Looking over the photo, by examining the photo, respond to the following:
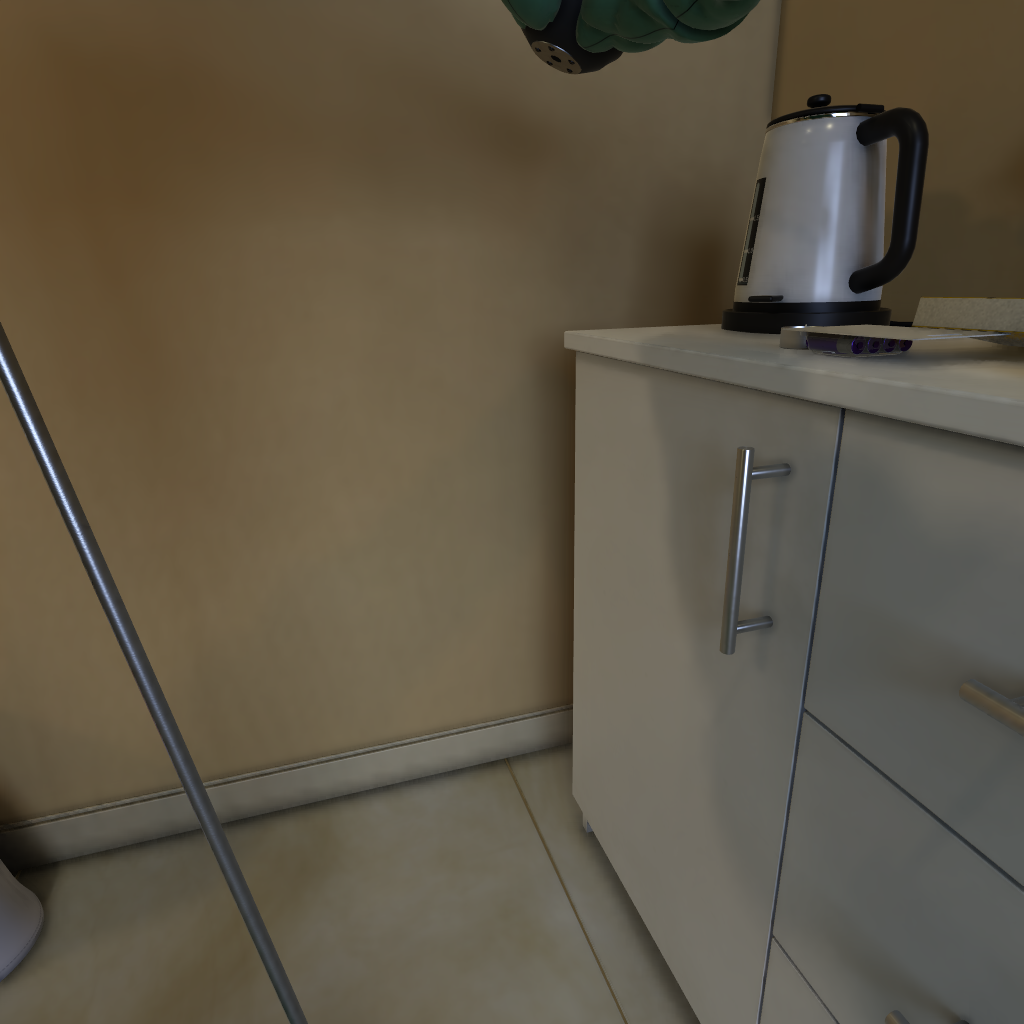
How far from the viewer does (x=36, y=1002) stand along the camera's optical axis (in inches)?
33.69

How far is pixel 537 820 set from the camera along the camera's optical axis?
1126mm

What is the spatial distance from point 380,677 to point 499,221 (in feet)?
2.505

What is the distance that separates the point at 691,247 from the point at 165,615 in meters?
1.010

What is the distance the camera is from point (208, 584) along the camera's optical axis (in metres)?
1.015

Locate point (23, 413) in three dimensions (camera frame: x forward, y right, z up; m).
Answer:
(0.197, -0.144, 0.029)

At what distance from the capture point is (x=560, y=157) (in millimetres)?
981

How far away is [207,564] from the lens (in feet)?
3.299

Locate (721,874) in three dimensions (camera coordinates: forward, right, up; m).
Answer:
(0.662, 0.208, -0.360)

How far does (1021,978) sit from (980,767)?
0.115 metres

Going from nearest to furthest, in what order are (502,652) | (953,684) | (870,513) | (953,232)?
(953,684), (870,513), (953,232), (502,652)

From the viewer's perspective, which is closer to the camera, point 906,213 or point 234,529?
point 906,213

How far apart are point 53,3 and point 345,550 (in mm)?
756

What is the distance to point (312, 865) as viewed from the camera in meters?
1.050

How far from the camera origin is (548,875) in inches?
40.25

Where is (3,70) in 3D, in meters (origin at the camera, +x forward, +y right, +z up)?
(0.767, -0.586, 0.509)

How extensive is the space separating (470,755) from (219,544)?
1.958ft

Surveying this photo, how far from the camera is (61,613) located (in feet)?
3.163

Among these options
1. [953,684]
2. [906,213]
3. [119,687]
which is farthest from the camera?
[119,687]

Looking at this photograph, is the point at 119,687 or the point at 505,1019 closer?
the point at 505,1019

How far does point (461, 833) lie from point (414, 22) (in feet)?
3.933

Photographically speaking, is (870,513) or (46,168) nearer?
(870,513)

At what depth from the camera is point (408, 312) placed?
3.224 feet
